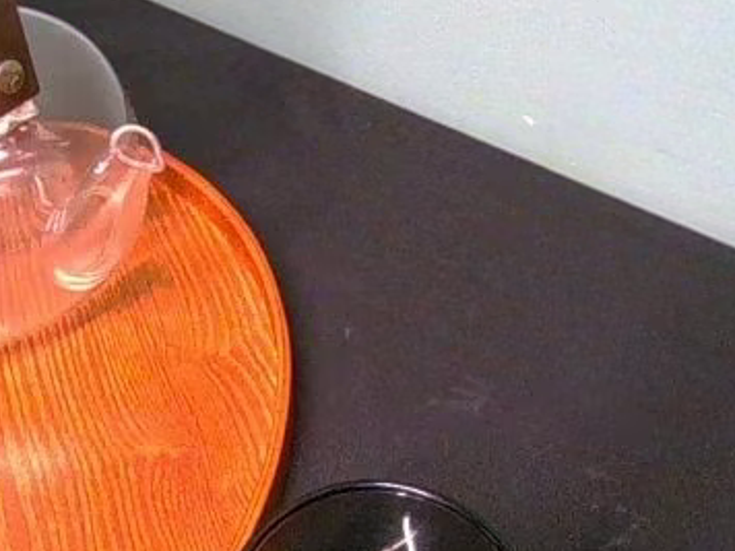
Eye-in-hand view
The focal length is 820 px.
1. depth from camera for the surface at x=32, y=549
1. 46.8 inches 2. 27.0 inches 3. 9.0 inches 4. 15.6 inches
3.
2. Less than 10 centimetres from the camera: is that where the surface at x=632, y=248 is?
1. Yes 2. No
2.
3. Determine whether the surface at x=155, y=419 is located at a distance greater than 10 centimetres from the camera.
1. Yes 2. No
1.
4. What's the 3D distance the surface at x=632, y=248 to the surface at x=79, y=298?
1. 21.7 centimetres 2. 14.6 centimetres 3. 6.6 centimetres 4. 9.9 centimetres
1.
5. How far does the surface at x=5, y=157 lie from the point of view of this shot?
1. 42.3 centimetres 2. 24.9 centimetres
2.
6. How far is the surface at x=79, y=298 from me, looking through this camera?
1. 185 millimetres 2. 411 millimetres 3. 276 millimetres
3.
